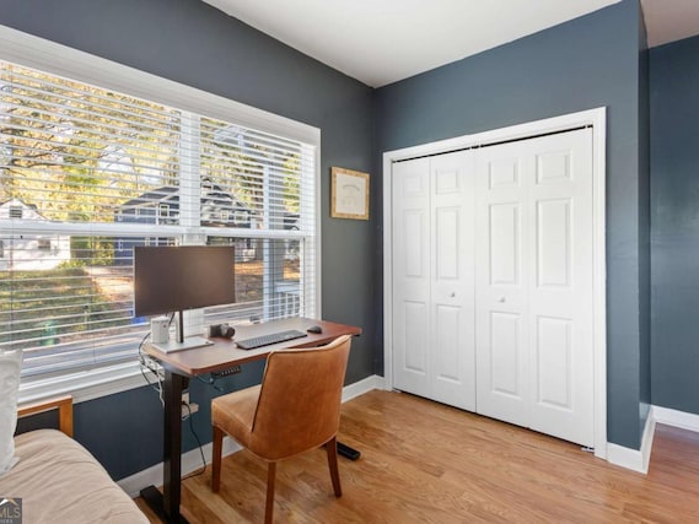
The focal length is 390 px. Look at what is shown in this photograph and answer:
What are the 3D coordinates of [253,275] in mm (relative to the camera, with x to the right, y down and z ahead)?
(-650, 91, 2612)

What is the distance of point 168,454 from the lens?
5.78ft

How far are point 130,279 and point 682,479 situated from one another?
318 centimetres

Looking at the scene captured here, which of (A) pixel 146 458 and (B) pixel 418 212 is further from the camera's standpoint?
(B) pixel 418 212

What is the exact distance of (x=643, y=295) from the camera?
245cm

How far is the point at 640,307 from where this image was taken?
2.34 meters

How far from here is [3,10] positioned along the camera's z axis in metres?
1.55

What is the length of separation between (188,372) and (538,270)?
2254 millimetres

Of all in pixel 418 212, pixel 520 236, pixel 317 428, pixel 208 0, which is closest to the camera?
pixel 317 428

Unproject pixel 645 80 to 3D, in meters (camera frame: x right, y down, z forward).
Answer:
(1.97, -1.21, 2.67)

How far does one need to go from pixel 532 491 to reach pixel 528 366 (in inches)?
33.7

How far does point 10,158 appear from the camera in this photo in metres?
1.60

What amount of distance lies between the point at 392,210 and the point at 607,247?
1.59 metres

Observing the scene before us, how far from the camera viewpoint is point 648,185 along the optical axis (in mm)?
2811

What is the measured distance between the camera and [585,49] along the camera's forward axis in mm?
2451

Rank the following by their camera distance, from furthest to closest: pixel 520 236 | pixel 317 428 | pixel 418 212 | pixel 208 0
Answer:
pixel 418 212
pixel 520 236
pixel 208 0
pixel 317 428

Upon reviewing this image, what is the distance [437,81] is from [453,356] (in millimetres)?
2175

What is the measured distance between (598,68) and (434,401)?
2.57 metres

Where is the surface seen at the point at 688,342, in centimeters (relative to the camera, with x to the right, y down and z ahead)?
(241, 58, 285)

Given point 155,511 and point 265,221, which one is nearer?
point 155,511

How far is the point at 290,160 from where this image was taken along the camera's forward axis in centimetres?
283

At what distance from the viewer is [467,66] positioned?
296 cm

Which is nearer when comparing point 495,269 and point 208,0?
point 208,0
